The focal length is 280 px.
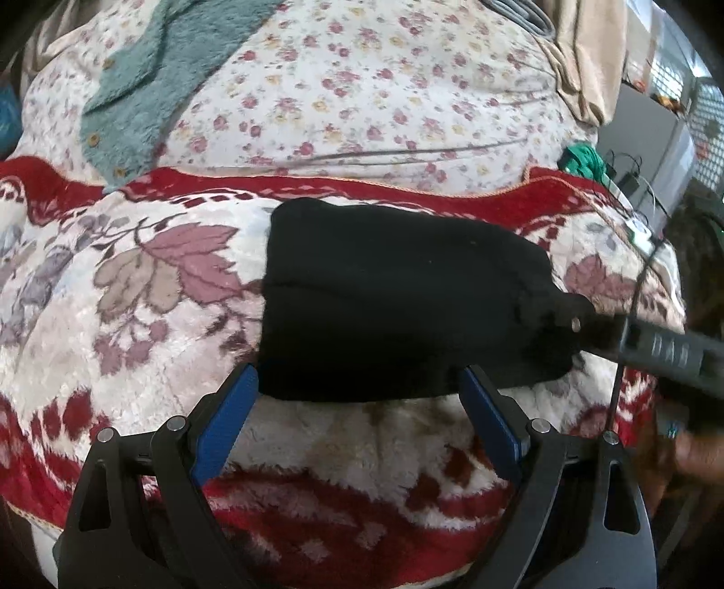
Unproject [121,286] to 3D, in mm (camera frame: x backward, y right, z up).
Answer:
(-161, -187, 8)

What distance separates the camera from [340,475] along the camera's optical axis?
0.12 m

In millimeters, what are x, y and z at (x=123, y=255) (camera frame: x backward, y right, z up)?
(-184, -213, 36)

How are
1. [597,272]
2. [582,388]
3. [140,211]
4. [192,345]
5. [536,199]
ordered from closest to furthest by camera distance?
[192,345] → [582,388] → [140,211] → [597,272] → [536,199]

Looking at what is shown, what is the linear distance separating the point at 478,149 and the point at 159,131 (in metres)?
0.58

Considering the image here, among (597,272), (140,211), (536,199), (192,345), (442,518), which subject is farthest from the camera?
(536,199)

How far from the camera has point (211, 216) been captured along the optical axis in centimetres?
25.4

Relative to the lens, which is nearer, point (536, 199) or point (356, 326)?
point (356, 326)

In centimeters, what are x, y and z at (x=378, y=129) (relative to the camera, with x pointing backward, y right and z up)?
(-41.0, 3.4, 28.0)

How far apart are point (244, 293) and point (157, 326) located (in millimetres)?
67

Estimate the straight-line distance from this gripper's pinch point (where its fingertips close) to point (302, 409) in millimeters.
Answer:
44

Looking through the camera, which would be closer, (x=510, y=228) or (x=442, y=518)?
(x=442, y=518)

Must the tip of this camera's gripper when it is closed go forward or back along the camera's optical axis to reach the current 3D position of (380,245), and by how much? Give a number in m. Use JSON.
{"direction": "forward", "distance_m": 0.045}

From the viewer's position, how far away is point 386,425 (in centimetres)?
14.7

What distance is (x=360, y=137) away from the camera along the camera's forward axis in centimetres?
40.8

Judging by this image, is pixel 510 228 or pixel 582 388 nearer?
pixel 582 388

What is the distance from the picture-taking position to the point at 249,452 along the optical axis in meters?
0.12

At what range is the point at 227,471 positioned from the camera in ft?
0.36

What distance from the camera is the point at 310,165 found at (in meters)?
0.41

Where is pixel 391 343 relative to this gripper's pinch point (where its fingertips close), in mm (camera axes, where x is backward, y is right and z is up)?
(-8, 17, 11)

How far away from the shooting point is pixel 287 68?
1.142 feet

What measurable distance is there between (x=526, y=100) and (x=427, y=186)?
0.39 meters

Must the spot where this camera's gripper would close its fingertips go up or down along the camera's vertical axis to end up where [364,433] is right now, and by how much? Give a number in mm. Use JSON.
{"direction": "down", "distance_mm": 42}

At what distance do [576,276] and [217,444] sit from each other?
0.47 metres

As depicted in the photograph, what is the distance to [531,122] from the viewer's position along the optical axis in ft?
1.50

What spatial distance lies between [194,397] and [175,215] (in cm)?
21.7

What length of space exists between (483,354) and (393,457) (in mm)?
78
